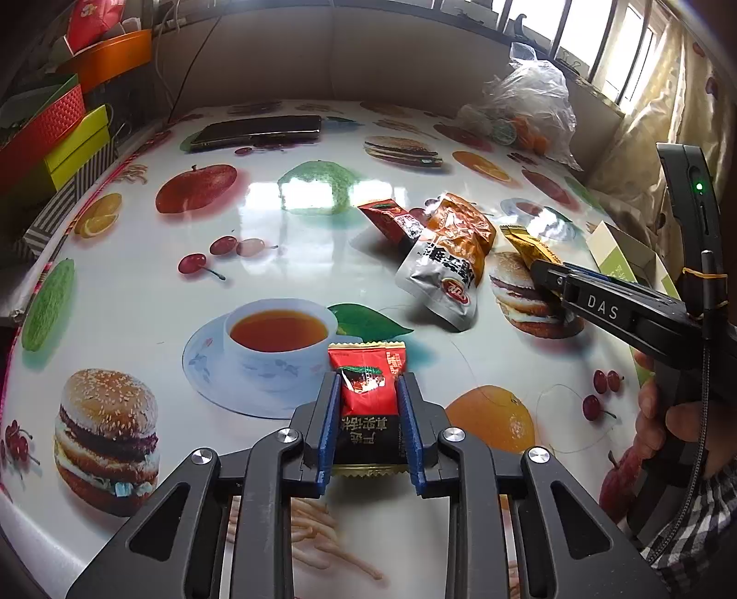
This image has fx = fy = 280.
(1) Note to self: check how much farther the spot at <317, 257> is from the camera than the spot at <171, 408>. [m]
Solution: 0.065
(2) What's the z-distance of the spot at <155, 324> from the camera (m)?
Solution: 0.133
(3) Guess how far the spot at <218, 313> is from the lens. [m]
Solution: 0.144
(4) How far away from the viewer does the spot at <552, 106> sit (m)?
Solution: 0.298
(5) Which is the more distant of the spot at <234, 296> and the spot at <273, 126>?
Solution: spot at <273, 126>
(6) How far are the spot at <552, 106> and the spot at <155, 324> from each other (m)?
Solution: 0.575
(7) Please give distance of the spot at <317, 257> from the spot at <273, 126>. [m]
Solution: 0.231
